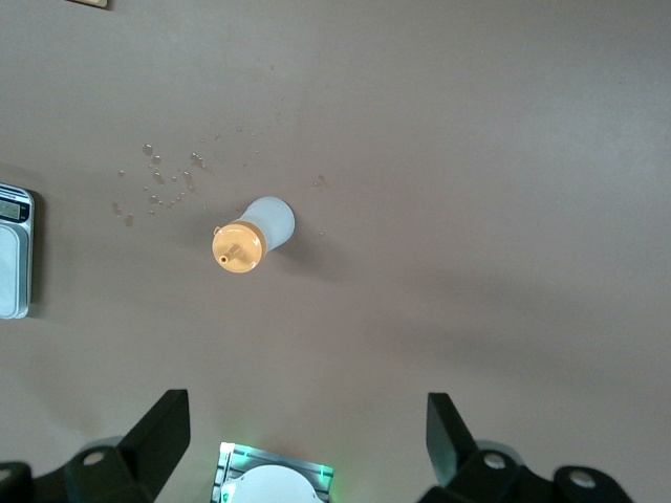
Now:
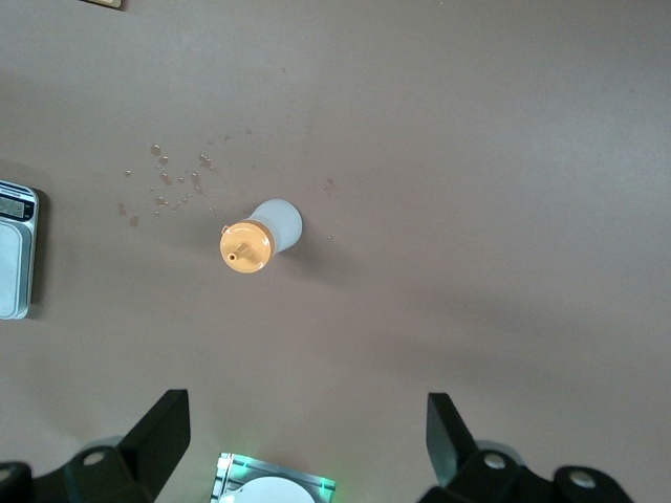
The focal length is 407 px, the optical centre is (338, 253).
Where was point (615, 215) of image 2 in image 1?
[604, 206]
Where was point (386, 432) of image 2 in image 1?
[381, 420]
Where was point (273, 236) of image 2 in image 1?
[264, 236]
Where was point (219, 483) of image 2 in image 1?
[221, 472]
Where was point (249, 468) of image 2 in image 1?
[249, 457]
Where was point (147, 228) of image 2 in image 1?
[142, 227]
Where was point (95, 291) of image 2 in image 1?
[94, 290]
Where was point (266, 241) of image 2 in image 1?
[257, 241]
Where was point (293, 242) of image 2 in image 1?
[285, 239]
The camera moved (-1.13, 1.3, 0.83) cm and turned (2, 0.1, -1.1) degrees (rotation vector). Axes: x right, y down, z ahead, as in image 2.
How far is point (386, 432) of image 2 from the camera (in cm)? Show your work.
Match in image 1: (381, 420)
Lens distortion: small
Corrected for the turn = (381, 420) rotated by (-2, -0.1, 1.1) degrees = (378, 438)
Disparity in x = 378 − 386 = -8 px, too small to triangulate
Depth ≈ 63.3 cm
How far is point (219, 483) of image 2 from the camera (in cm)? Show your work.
Match in image 1: (221, 472)
Lens distortion: small
Corrected for the turn = (221, 472) rotated by (-2, -0.1, 1.1) degrees = (214, 488)
Disparity in x = 214 − 219 = -5 px, too small to triangulate
Depth ≈ 67.5 cm
